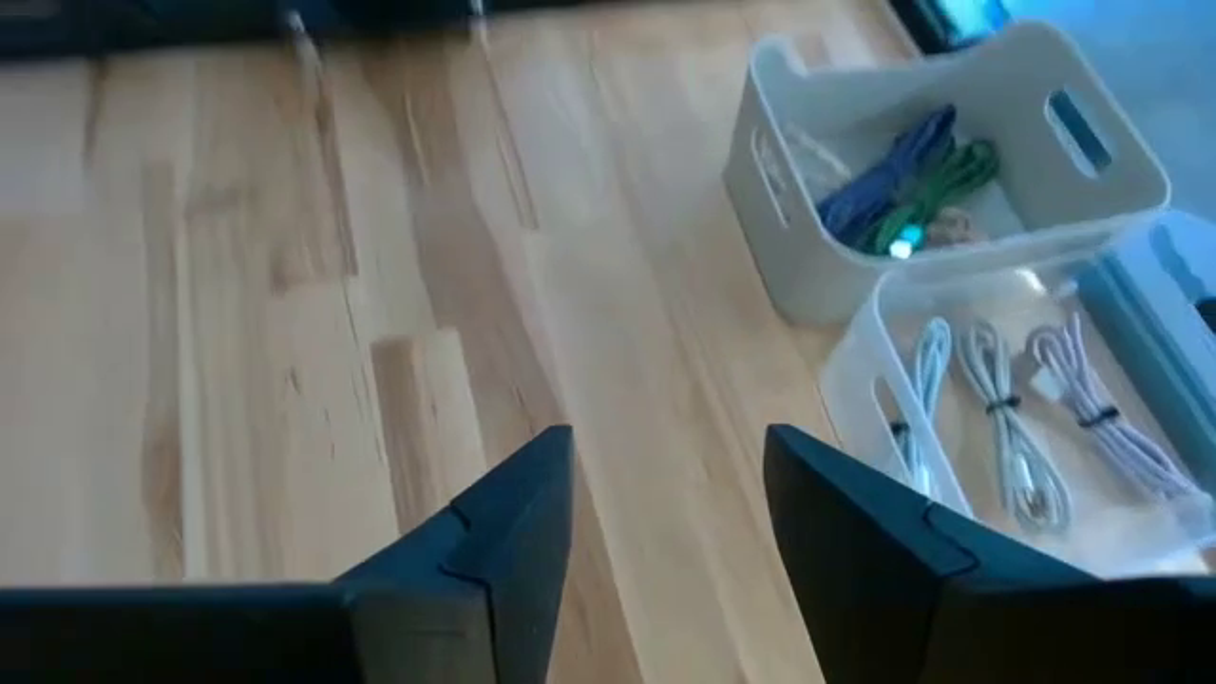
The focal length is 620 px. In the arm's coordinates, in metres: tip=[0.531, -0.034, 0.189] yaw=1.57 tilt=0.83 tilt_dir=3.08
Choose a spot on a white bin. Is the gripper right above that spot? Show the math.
White bin: at (943, 171)
Spot straight below the gripper: (616, 574)
Error right in the image: about 0.193 m
Error up in the image: about 0.224 m
Image right, in the arm's axes = (cos(yaw), sin(yaw)) = (cos(1.57), sin(1.57)) = (0.001, 1.000)
Image up, in the arm's axes = (-sin(yaw), cos(yaw)) = (-1.000, 0.001)
Move = error right * image right + error up * image up = 0.193 * (0.001, 1.000) + 0.224 * (-1.000, 0.001) = (-0.224, 0.193) m
Target = tip + move = (0.531, -0.034) + (-0.224, 0.193) = (0.307, 0.159) m
Length of the move = sqrt((-0.224)^2 + 0.193^2) = 0.296 m
Lined up (within 0.02 m)? 0.296 >= 0.02, so no
